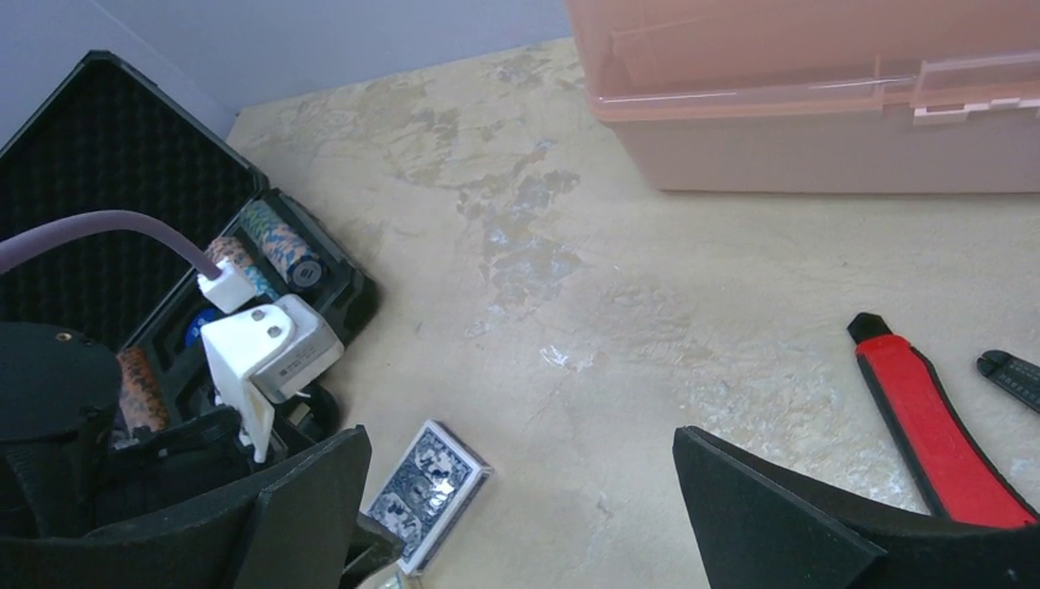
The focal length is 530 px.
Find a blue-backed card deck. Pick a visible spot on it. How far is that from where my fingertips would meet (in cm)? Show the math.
Where the fingertips would meet: at (521, 432), depth ≈ 14.6 cm
Blue-backed card deck: at (438, 477), depth ≈ 39.0 cm
Forward = object depth - fingertip depth = 39.0 - 14.6 = 24.4 cm
Right of the fingertips ≈ -6.5 cm
Down from the fingertips ≈ 9.4 cm
Straight-line distance = √(forward² + right² + down²) = √(24.4² + (-6.5)² + 9.4²) = 26.9 cm
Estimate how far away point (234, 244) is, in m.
0.555
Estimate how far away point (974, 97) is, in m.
0.244
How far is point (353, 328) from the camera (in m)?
0.500
